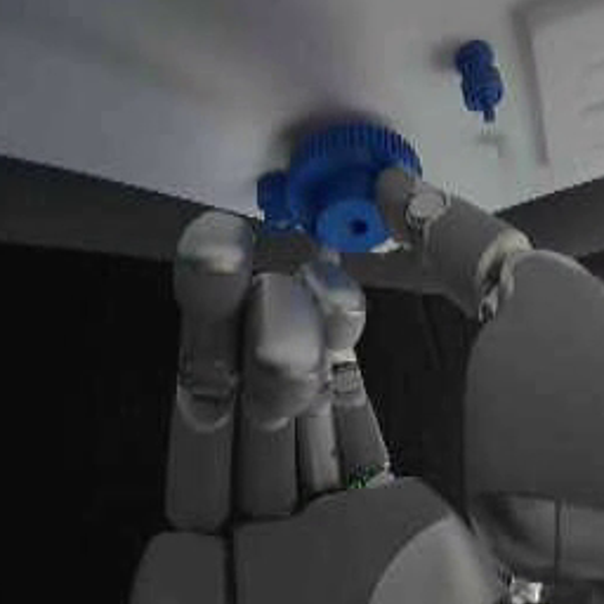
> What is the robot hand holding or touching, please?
A blue toothed gear
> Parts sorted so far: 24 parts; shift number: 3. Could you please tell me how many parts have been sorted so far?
So far, 24 parts have been sorted.
> How far do you reckon the round blue gear at pixel x=348, y=180 is from the small blue peg at pixel x=477, y=81 in cm?
The vector from the round blue gear at pixel x=348, y=180 to the small blue peg at pixel x=477, y=81 has a length of 5.6 cm.
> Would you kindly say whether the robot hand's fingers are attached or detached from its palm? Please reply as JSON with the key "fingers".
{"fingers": "attached"}
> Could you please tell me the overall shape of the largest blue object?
It is round, with ridged teeth around its rim and a cylindrical hub.
